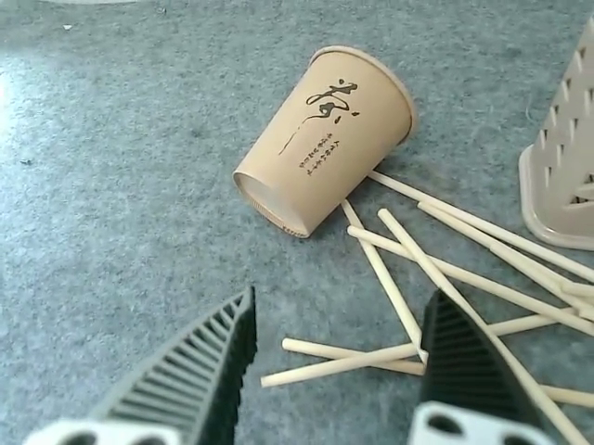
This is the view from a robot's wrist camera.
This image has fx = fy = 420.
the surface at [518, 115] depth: 243 mm
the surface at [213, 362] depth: 94 mm
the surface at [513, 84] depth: 256 mm
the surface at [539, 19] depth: 283 mm
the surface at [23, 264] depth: 245 mm
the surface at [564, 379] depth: 174 mm
